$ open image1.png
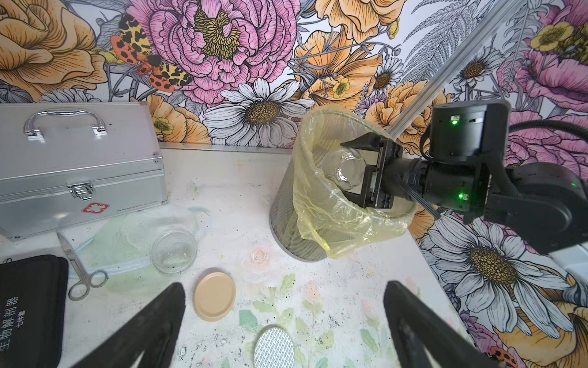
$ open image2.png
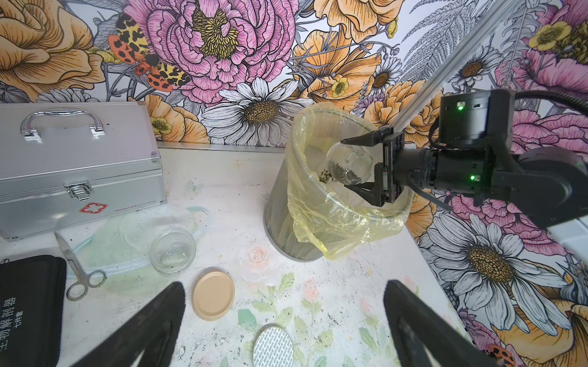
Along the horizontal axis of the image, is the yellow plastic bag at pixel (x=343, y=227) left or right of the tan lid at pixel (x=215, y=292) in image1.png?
right
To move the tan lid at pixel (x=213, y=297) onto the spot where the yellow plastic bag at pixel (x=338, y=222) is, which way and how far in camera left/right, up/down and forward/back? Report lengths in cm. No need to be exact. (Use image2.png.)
right by 23, up by 16 and back by 9
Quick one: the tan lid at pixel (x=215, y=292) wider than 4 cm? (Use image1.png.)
yes
